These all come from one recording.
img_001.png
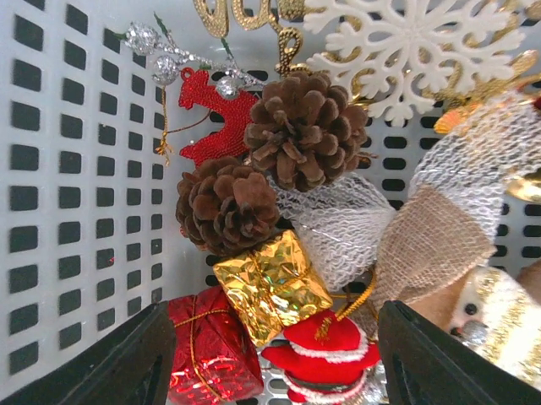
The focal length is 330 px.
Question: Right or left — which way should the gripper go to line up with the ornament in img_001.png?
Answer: right

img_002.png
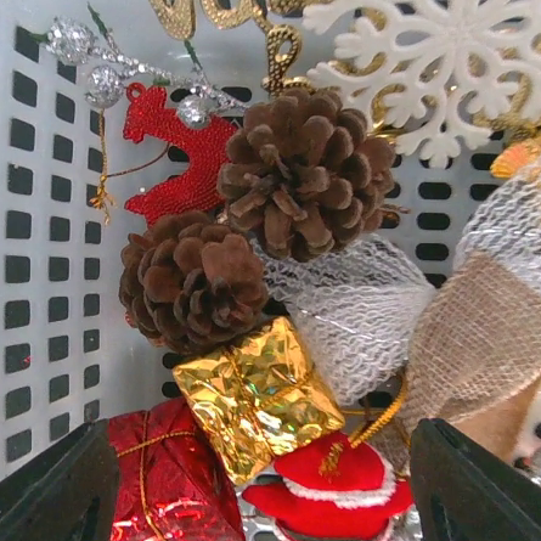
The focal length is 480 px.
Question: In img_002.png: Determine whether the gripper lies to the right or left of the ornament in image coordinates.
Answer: left

